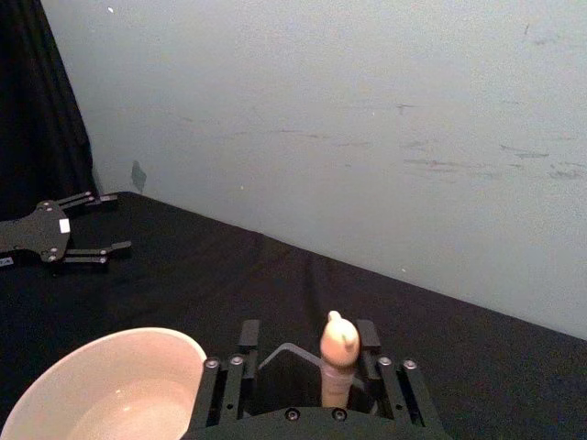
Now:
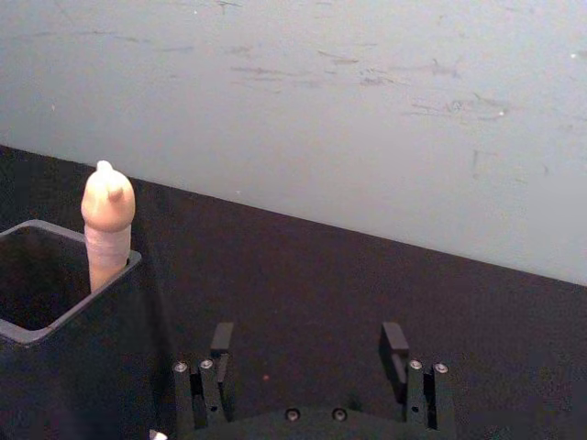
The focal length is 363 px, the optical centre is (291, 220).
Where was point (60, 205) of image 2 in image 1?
[249, 276]
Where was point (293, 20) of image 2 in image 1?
[474, 118]
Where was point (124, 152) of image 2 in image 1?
[296, 227]
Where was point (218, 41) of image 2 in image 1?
[394, 137]
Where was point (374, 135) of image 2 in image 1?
[567, 228]
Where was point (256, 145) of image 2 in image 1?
[426, 229]
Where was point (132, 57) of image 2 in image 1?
[312, 150]
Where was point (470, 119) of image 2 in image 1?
out of view
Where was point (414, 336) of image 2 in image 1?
out of view
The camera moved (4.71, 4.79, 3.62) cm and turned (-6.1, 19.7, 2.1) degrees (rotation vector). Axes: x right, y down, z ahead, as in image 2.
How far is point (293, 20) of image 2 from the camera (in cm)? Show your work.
In image 1: (474, 118)
Lens distortion: small
Without the rotation = (474, 118) rotated by (6.1, -19.7, -2.1) degrees = (335, 83)
Disparity in y = 83 − 20 = 63 px
Pixels from centre = 83 − 220 = -137 px
Depth = (focal length × move down − pixels from centre × move ahead) ÷ disparity = (363 × 4.79 − (-137) × 3.62) ÷ 63 = (1738.77 − (-495.94)) ÷ 63 = 2234.71 ÷ 63 = 35.5 cm
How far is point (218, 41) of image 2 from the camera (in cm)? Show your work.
In image 1: (394, 137)
Lens distortion: small
Without the rotation = (394, 137) rotated by (6.1, -19.7, -2.1) degrees = (264, 97)
Disparity in y = 97 − 41 = 56 px
Pixels from centre = 97 − 220 = -123 px
Depth = (focal length × move down − pixels from centre × move ahead) ÷ disparity = (363 × 4.79 − (-123) × 3.62) ÷ 56 = (1738.77 − (-445.26)) ÷ 56 = 2184.03 ÷ 56 = 39.0 cm
